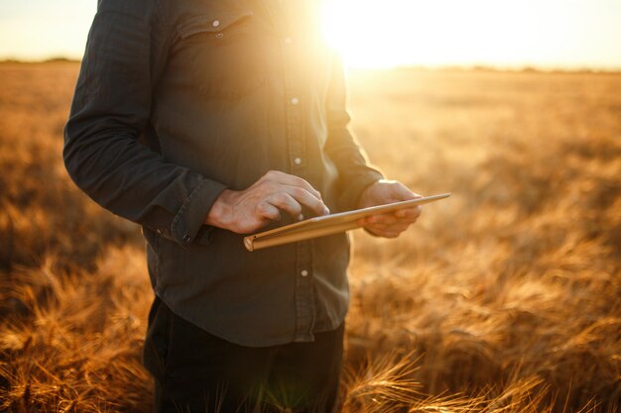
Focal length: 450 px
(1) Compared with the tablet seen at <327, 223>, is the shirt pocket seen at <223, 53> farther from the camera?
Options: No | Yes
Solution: Yes
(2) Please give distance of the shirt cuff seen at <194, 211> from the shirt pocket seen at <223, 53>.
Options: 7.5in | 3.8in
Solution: 7.5in
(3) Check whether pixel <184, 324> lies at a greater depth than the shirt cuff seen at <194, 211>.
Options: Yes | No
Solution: Yes
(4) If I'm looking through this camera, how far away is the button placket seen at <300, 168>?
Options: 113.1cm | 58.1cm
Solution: 58.1cm
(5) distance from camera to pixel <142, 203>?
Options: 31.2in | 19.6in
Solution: 19.6in
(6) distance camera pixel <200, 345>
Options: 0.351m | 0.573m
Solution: 0.573m
